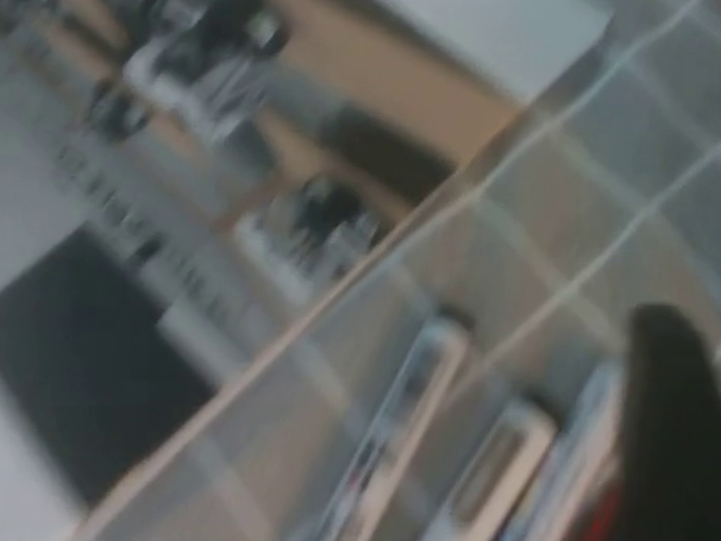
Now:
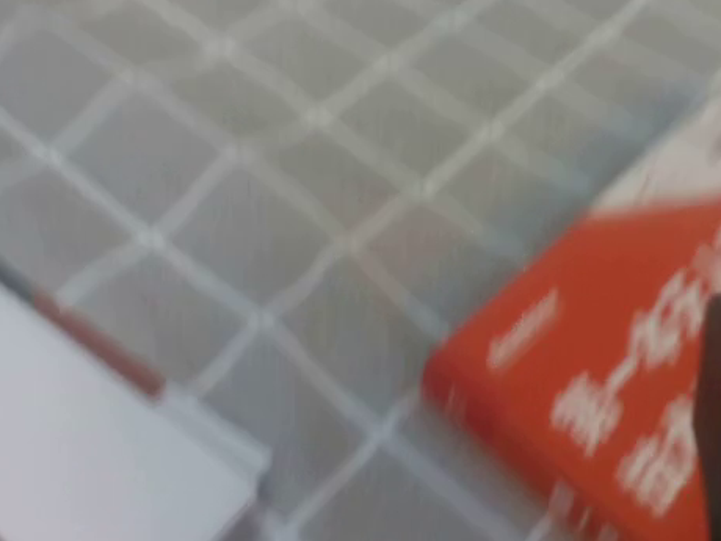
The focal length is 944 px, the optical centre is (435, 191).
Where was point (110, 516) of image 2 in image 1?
[512, 39]
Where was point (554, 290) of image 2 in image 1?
out of view
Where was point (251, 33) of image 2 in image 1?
out of view
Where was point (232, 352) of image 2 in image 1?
out of view
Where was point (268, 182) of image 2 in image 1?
out of view
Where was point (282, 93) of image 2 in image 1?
out of view
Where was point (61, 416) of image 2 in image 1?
out of view
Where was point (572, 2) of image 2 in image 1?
out of view
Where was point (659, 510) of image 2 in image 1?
out of view
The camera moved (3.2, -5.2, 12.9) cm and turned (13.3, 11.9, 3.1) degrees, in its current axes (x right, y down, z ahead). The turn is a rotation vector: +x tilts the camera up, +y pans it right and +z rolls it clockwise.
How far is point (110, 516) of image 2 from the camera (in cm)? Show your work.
In image 1: (512, 39)
Lens distortion: small
With the camera's turn undone = (512, 39) rotated by (-13.3, -11.9, -3.1) degrees = (312, 261)
Disparity in y = 261 − 516 = -255 px
Pixels from centre = 261 − 191 = 70 px
Depth = (focal length × move down − pixels from centre × move ahead) / disparity = (944 × (-5.2) − 70 × 12.9) / (-255) = (-4908.8 − 903) / (-255) = -5811.8 / (-255) = 22.8 cm
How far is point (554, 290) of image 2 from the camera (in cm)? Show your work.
In image 1: out of view, so can't triangulate
Estimated depth ≈ 27.7 cm
